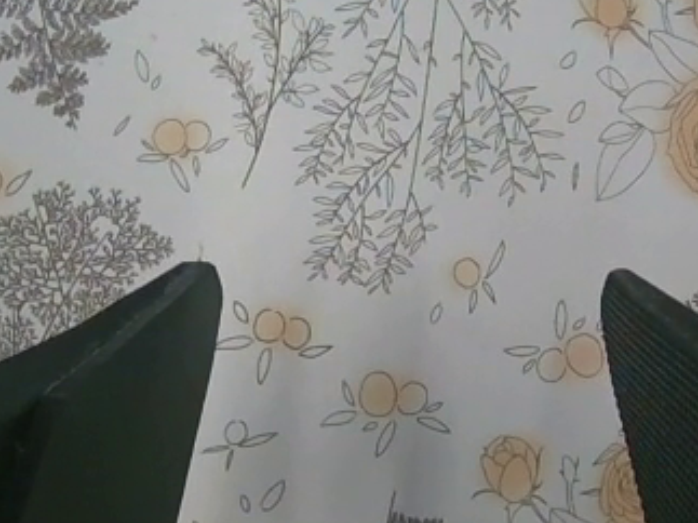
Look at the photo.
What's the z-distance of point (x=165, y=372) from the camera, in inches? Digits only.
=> 4.9
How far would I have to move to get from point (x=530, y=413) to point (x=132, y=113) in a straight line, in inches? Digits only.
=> 5.6
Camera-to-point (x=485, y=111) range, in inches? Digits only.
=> 9.6
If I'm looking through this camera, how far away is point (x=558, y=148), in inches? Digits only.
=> 9.6
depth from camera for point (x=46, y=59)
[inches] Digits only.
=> 9.6
